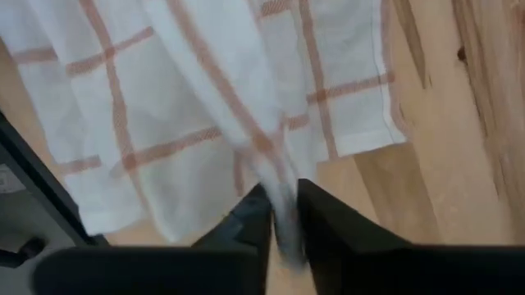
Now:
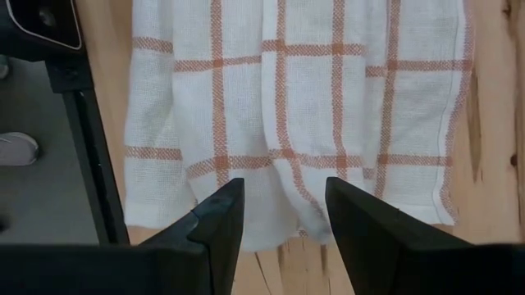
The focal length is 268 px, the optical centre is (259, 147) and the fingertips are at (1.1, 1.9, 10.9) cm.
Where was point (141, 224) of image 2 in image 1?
[102, 230]
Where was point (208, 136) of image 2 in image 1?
[113, 138]
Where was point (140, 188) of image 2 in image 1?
[89, 199]
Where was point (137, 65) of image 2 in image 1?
[30, 82]
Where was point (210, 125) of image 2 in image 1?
[112, 127]
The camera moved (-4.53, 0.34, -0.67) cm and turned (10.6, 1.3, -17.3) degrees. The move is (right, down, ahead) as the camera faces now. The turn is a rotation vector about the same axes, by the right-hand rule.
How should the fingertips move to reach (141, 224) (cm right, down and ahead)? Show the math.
Match in image 1: (102, 230)
Lens distortion: small
Corrected for the turn = (102, 230) rotated by (-10.6, -1.3, 17.3) degrees = (57, 232)
Parallax in x = 57 - 141 = -84 px
Pixels from centre = 57 - 259 = -202 px
Depth = (focal length * move right - pixels from centre * move ahead) / parallax = (268 * (-4.53) - (-202) * (-0.67)) / (-84) = (-1214.04 - 135.34) / (-84) = -1349.38 / (-84) = 16.1 cm
Right of the camera = (x - centre x) * depth / focal length = (141 - 259) * 16.1 / 268 = -7.1 cm
Down from the camera = (y - centre y) * depth / focal length = (224 - 147) * 16.1 / 268 = 4.6 cm
From the fingertips = (right, down, depth) - fingertips = (-7.1, 4.6, 16.1) - (1.1, 1.9, 10.9) = (-8.2, 2.7, 5.2) cm
If I closed now, would that point be between the fingertips? no
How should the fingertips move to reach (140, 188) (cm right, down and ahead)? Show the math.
Match in image 1: (89, 199)
Lens distortion: small
Corrected for the turn = (89, 199) rotated by (-10.6, -1.3, 17.3) degrees = (58, 195)
Parallax in x = 58 - 140 = -82 px
Pixels from centre = 58 - 259 = -201 px
Depth = (focal length * move right - pixels from centre * move ahead) / parallax = (268 * (-4.53) - (-201) * (-0.67)) / (-82) = (-1214.04 - 134.67) / (-82) = -1348.71 / (-82) = 16.4 cm
Right of the camera = (x - centre x) * depth / focal length = (140 - 259) * 16.4 / 268 = -7.3 cm
Down from the camera = (y - centre y) * depth / focal length = (188 - 147) * 16.4 / 268 = 2.5 cm
From the fingertips = (right, down, depth) - fingertips = (-7.3, 2.5, 16.4) - (1.1, 1.9, 10.9) = (-8.4, 0.6, 5.5) cm
If I closed now, would that point be between the fingertips? no
